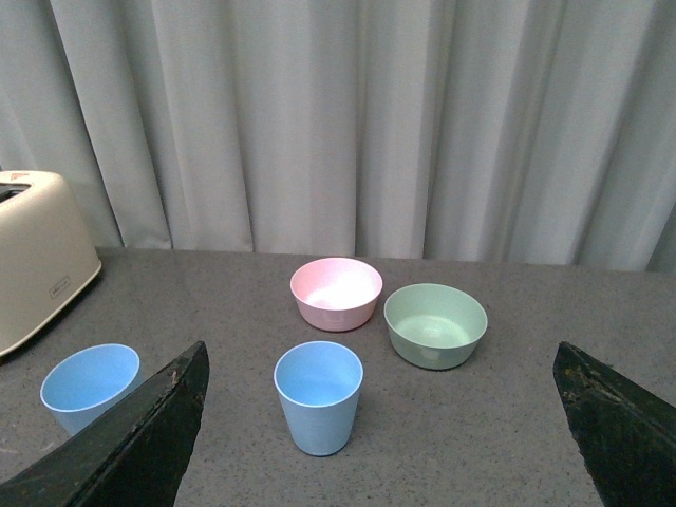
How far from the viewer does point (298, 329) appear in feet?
1.781

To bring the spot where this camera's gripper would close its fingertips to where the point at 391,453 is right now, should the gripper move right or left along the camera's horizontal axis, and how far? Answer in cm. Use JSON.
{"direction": "right", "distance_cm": 4.1}

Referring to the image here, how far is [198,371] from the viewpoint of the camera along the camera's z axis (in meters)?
0.092

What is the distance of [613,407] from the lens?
80 millimetres

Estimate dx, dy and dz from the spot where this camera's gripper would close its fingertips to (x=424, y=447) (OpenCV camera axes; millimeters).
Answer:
(72, 155, 294)

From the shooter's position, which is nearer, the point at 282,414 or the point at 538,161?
the point at 282,414

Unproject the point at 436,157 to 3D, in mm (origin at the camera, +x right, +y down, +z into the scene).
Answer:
(151, -155, 647)

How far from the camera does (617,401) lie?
0.079 meters

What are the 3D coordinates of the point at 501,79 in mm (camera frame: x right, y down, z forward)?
(218, -240, 561)

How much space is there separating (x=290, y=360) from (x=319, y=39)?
0.397m

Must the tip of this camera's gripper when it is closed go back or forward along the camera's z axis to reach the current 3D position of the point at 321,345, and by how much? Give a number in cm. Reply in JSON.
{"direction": "forward", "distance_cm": 30.1}

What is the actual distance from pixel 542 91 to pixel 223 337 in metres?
0.555

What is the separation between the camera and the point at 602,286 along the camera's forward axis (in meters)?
0.625

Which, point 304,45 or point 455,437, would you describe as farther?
point 304,45

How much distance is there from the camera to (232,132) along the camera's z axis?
0.605 meters

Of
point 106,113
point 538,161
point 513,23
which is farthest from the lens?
point 538,161

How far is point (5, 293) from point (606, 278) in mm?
814

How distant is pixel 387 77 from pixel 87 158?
0.469 meters

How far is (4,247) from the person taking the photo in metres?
0.474

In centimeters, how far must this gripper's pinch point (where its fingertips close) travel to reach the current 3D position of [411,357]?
39.0

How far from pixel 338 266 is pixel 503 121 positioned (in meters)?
0.307

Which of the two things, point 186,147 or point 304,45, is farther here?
point 186,147

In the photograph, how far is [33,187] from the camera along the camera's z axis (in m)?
0.526

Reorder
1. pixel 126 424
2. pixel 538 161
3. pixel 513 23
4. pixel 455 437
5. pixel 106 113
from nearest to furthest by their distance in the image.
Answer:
pixel 126 424
pixel 455 437
pixel 513 23
pixel 106 113
pixel 538 161

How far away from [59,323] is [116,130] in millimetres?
278

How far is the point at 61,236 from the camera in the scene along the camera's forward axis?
21.82 inches

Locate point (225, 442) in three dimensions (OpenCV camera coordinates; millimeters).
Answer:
(-108, 175, 399)
